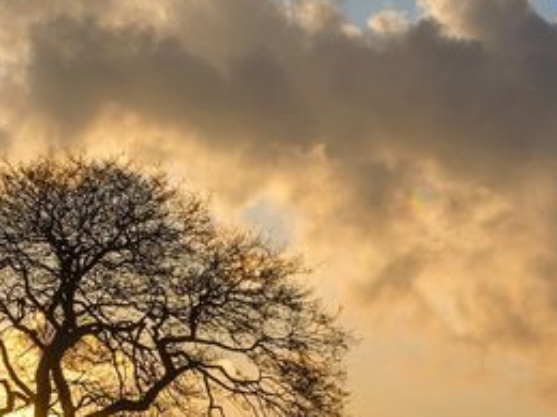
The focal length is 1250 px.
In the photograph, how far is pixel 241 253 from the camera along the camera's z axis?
128 feet

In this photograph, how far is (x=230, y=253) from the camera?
127 feet

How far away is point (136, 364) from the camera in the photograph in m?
38.3

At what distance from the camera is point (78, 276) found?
37.6m

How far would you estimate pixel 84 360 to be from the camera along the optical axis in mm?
39995

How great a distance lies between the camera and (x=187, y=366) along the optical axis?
3812 cm

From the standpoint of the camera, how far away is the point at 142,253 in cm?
3759
